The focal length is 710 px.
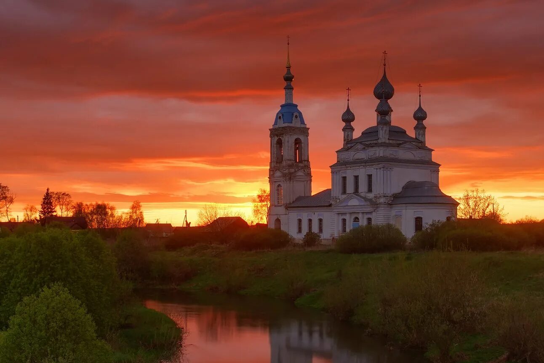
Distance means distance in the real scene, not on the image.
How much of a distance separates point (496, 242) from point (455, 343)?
975 inches

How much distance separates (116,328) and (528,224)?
46.3 meters

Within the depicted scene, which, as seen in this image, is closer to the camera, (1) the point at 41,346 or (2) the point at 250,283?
(1) the point at 41,346

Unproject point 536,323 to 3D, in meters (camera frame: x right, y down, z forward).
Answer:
(11.66, 6.31, 31.45)

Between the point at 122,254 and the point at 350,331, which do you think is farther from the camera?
the point at 122,254

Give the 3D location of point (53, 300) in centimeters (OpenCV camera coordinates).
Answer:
(-645, 353, 2055)

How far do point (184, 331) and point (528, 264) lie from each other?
23.5m

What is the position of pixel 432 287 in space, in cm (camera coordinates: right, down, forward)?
(808, 539, 3586)

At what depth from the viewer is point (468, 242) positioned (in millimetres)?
58048

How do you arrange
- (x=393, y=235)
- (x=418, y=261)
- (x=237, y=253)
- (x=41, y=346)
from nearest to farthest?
(x=41, y=346), (x=418, y=261), (x=393, y=235), (x=237, y=253)

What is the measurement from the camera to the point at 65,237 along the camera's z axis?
1346 inches

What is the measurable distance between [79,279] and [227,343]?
12.2 m

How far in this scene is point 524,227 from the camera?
66.1m

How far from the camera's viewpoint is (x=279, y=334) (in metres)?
44.3

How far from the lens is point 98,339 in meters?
22.3

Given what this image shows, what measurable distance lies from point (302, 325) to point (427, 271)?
1267cm

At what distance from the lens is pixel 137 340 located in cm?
3611

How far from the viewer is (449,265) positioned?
37.9 m

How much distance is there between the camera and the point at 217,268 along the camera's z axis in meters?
74.0

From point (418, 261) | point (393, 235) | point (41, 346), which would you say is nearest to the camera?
point (41, 346)

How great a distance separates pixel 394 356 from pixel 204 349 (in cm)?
1030

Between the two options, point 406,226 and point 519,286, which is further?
point 406,226

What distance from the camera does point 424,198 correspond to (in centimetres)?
7649
